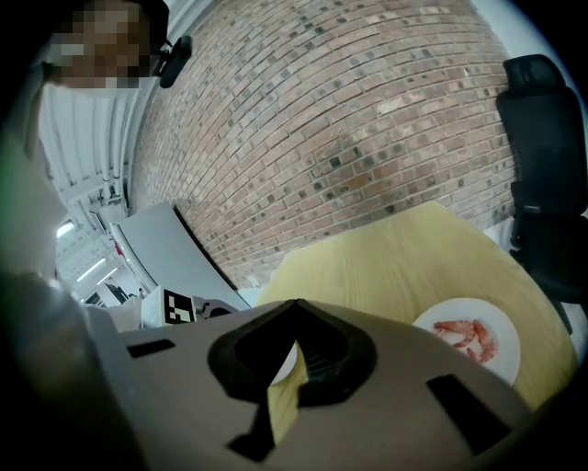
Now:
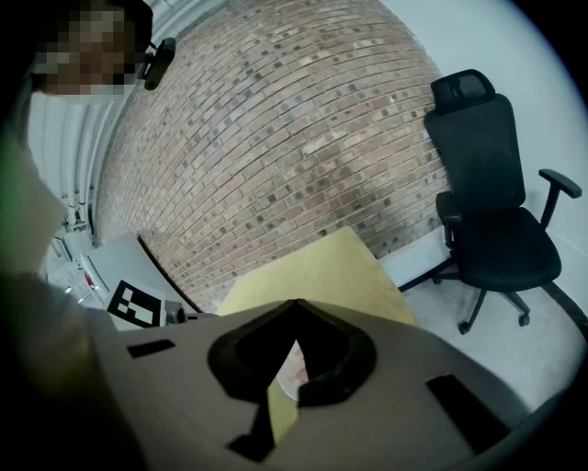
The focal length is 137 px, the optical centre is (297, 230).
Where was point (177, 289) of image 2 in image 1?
[212, 262]
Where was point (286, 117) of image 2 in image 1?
[356, 71]
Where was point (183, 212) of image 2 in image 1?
[225, 177]
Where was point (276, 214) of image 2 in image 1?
[337, 182]
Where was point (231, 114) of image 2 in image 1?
[289, 66]
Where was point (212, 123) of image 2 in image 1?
[266, 77]
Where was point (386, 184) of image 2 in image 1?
[461, 162]
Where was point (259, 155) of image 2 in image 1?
[324, 110]
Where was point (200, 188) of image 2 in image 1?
[248, 149]
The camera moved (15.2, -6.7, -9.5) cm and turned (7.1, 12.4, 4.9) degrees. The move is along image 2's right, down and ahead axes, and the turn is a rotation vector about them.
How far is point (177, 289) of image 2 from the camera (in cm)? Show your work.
Same point in image 1: (212, 262)
Lens distortion: too large to triangulate
Depth by eye ≈ 111.4 cm
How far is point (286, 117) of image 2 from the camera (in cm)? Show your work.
Same point in image 1: (356, 71)
Lens distortion: too large to triangulate
Depth by eye ≈ 54.7 cm
